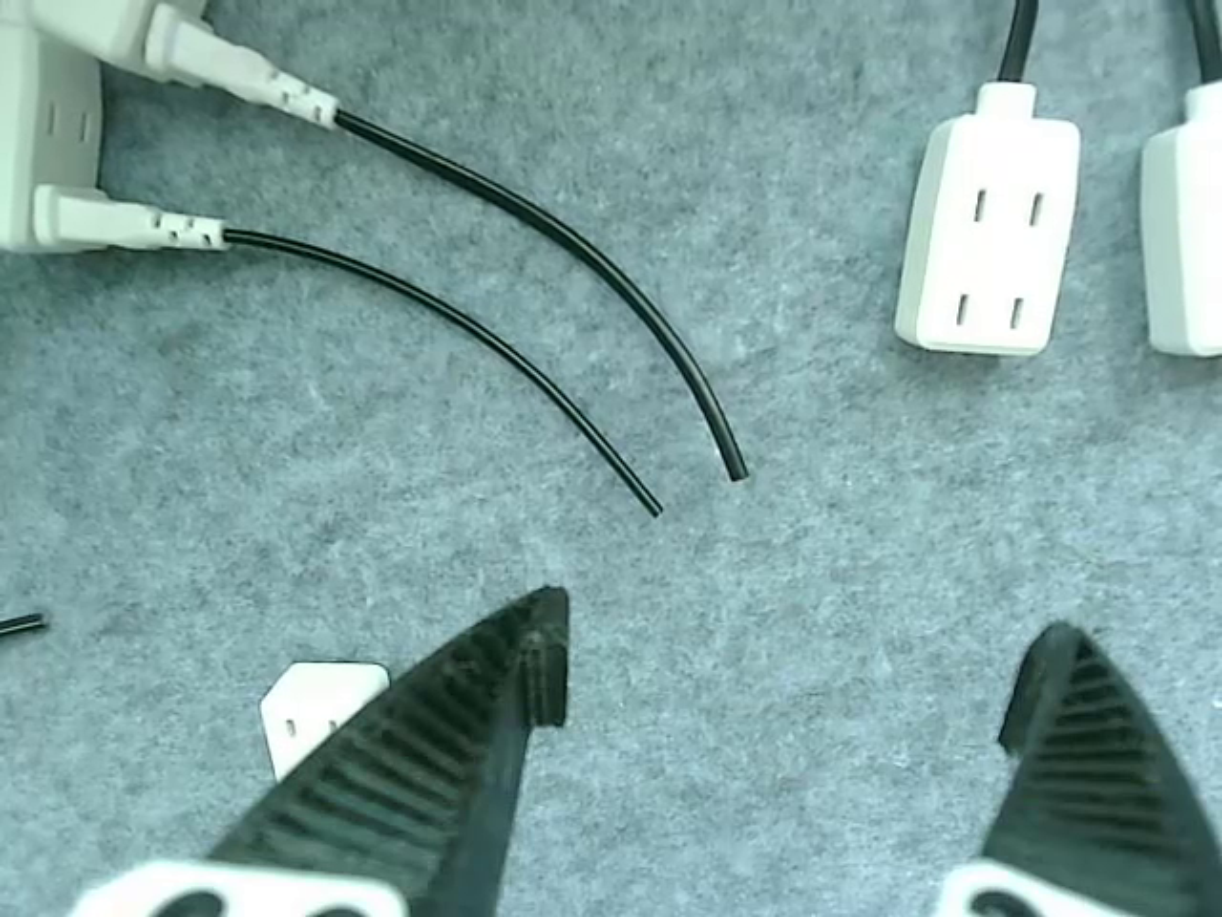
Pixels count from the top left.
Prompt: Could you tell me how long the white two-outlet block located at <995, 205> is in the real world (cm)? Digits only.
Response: 5.7

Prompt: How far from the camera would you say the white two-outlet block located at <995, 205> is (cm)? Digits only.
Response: 18.3

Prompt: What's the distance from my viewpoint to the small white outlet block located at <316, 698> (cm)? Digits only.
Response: 23.4

